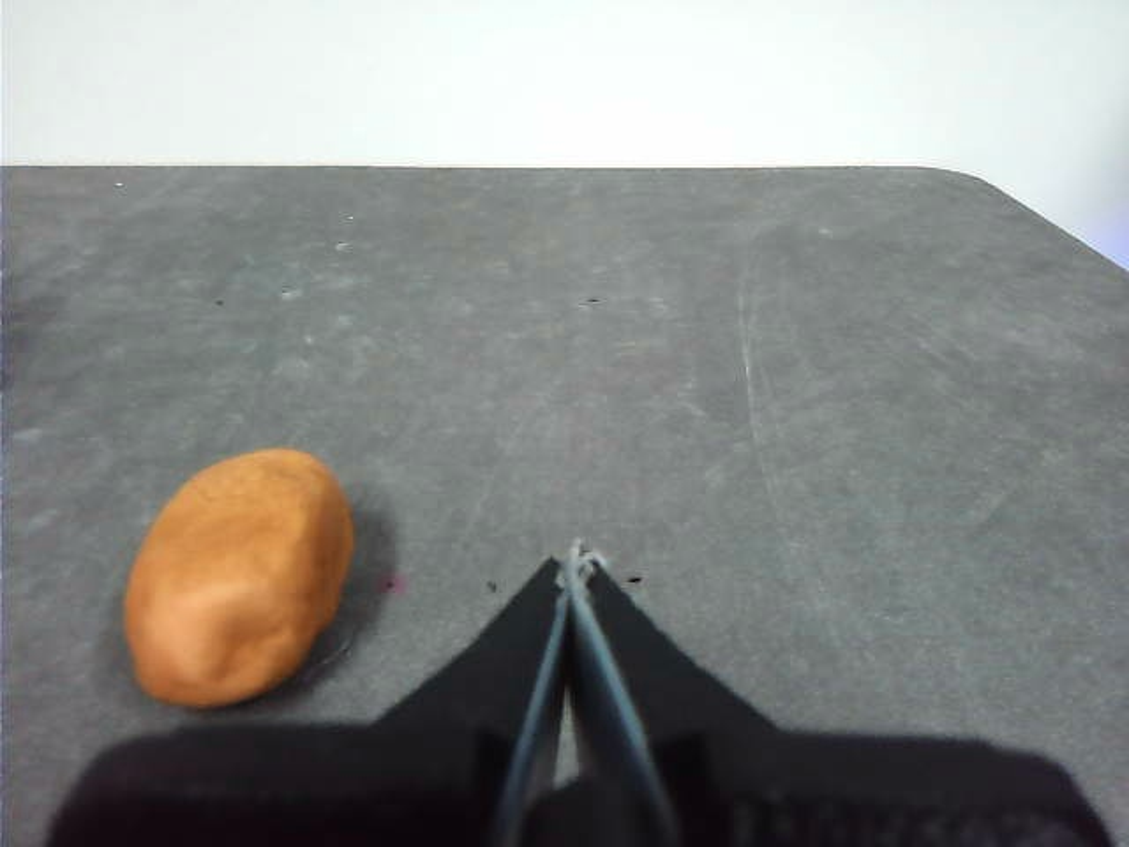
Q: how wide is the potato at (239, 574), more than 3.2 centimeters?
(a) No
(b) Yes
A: (b) Yes
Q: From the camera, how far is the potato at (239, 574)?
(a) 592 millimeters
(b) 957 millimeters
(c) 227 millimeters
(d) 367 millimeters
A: (c) 227 millimeters
